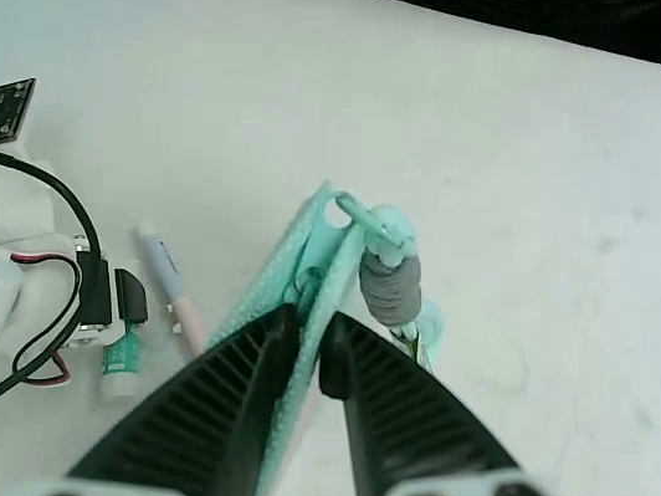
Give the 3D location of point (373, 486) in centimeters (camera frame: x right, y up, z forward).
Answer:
(0.6, -3.5, 8.3)

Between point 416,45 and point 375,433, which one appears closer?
point 375,433

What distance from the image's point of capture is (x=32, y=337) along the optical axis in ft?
0.763

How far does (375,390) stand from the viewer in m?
0.107

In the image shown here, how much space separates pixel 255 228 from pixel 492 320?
148mm

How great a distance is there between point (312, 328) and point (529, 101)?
0.287 metres

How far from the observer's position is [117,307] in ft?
0.860

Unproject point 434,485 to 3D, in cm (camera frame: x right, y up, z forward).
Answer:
(1.5, -3.4, 8.0)

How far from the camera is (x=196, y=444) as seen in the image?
0.092m

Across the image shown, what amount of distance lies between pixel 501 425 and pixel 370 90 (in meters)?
0.220

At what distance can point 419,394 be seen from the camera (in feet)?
0.342

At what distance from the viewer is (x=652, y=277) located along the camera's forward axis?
0.322 m

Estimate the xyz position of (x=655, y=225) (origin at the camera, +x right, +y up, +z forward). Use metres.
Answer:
(0.192, 0.013, 0.333)

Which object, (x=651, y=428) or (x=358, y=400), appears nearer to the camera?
(x=358, y=400)

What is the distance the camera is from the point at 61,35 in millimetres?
390

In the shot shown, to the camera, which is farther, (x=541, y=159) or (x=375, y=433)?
(x=541, y=159)

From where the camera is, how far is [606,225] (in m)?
0.333

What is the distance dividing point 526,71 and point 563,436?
0.229m

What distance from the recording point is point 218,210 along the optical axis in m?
0.341

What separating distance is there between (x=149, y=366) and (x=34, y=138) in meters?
0.171

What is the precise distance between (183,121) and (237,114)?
36 mm
